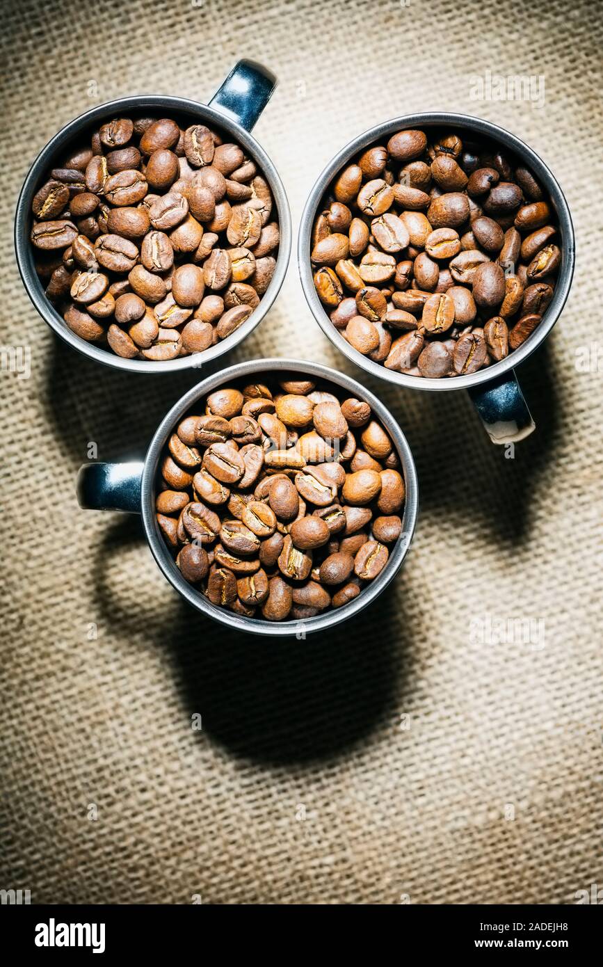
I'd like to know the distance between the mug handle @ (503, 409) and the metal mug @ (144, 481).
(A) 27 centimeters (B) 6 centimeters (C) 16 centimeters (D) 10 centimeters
(D)
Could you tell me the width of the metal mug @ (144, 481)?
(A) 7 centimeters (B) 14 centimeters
(A)
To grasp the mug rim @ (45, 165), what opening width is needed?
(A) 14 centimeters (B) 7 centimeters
(B)
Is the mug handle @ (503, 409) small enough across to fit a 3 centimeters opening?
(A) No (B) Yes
(B)
